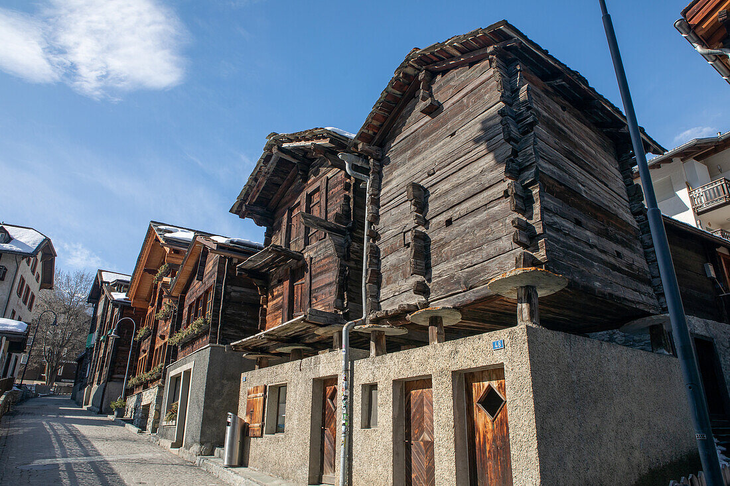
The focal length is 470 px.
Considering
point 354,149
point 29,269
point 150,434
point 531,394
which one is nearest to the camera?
point 531,394

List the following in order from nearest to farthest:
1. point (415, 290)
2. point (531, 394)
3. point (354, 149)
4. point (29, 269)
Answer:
point (531, 394) < point (415, 290) < point (354, 149) < point (29, 269)

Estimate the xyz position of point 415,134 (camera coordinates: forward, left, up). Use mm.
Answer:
(10805, -1179, 2527)

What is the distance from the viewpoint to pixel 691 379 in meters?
5.36

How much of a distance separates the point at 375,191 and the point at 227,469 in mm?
8142

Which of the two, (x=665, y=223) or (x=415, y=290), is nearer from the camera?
(x=415, y=290)

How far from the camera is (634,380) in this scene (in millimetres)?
7758

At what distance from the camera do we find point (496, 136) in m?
8.48

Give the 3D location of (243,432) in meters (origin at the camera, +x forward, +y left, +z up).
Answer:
(13.14, 3.44, -5.36)

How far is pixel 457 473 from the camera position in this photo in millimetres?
6887

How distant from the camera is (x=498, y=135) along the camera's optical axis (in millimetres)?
8414

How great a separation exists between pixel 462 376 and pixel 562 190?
368 cm

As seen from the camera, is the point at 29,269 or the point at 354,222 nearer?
the point at 354,222

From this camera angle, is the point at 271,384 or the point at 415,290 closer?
the point at 415,290

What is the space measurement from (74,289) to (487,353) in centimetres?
7024

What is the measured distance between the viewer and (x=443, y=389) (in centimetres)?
739

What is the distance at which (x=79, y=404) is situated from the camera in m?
43.2

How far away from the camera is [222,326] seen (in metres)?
16.1

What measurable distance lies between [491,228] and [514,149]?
4.86ft

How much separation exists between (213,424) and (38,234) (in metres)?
38.7

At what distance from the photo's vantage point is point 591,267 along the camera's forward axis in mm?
7992

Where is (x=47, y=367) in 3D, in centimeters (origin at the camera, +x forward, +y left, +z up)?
(6050, 4129, -1622)

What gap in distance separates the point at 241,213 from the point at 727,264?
17087 mm
